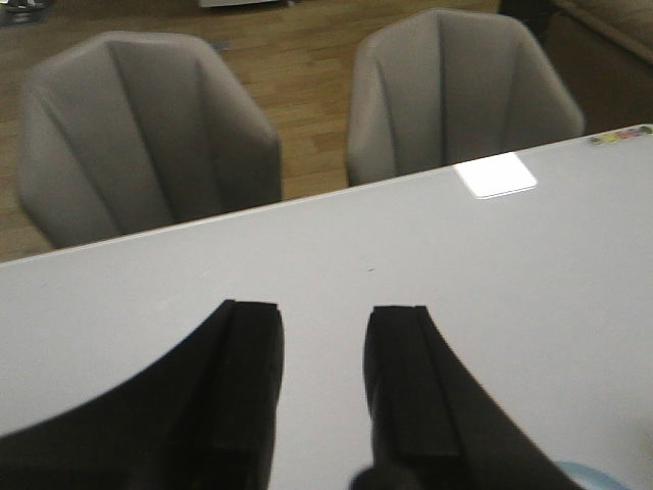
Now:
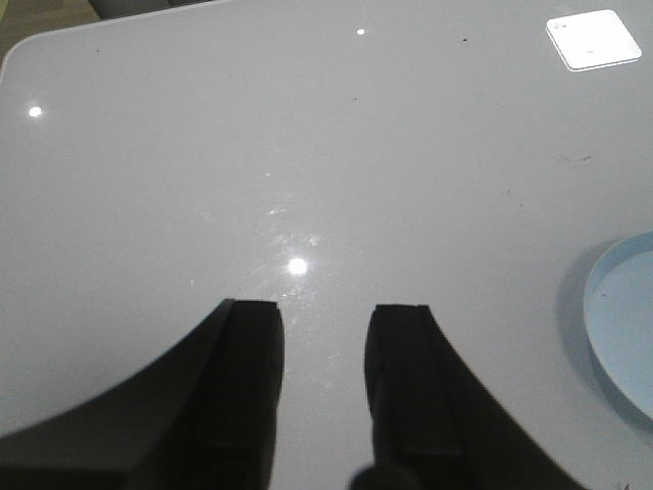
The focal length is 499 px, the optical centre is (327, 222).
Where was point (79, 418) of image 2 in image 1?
on the gripper
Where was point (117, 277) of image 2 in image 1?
out of view
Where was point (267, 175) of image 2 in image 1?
hidden
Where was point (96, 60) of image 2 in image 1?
[35, 295]
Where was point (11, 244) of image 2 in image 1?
out of view
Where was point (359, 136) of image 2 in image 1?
hidden
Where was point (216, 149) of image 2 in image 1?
hidden
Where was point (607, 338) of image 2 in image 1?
out of view
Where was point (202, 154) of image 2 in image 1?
hidden
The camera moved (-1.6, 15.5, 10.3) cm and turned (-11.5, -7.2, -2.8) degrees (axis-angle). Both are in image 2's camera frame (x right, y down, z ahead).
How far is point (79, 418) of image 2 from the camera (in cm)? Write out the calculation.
In image 1: it moves with the camera, so can't triangulate
Estimated depth ≈ 7.0 cm
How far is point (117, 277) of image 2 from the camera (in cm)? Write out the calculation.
In image 1: out of view, so can't triangulate
Estimated depth ≈ 50.1 cm
